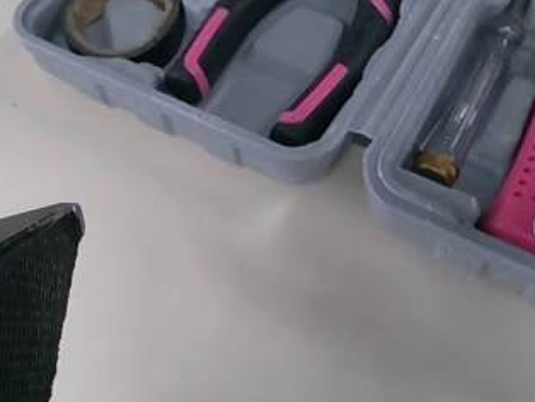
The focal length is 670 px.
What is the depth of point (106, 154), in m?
0.215
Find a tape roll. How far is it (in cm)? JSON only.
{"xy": [87, 4], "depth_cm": 24.0}
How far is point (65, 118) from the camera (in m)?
0.224
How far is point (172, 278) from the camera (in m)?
0.192
